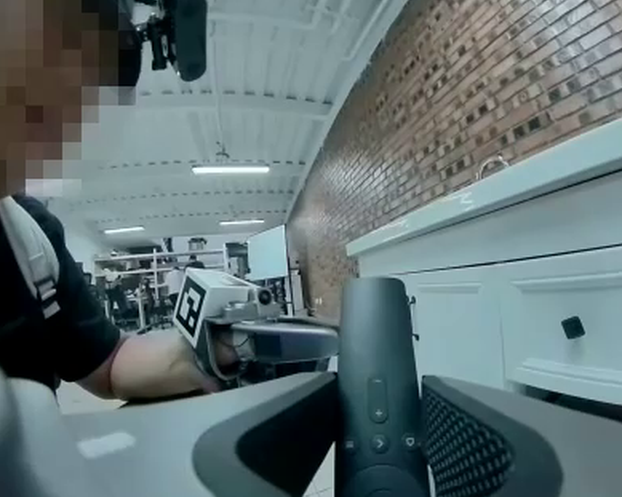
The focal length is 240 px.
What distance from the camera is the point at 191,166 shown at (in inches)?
156.87

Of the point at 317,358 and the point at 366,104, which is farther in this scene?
the point at 366,104

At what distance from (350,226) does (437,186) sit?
1.237 meters

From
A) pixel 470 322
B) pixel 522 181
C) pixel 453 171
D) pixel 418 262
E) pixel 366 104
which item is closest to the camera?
pixel 522 181

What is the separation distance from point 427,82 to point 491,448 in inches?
60.48

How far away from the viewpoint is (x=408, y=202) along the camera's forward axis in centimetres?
135.9

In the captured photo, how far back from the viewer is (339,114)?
8.126 feet

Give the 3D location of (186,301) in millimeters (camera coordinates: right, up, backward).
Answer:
(-136, -55, -258)

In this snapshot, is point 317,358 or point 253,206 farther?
point 253,206

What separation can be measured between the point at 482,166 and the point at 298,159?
11.769 ft

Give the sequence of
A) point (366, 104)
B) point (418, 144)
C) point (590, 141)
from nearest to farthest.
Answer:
point (590, 141)
point (418, 144)
point (366, 104)

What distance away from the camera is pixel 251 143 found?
3.588 meters

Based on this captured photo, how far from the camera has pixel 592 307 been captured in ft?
0.568

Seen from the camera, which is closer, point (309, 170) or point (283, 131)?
point (283, 131)

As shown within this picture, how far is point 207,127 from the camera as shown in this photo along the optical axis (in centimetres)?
315.2

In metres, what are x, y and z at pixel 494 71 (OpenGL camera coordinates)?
(0.692, 0.750, -0.662)

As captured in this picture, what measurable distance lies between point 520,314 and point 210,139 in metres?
4.010

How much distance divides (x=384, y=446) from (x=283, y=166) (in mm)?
4438

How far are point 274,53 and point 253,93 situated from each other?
63.6 centimetres

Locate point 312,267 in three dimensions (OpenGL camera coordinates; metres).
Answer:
(0.020, -0.305, -3.885)

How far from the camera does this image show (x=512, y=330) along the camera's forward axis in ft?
1.003

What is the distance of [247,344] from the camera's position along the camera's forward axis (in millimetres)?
220

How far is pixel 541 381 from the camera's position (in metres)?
0.240
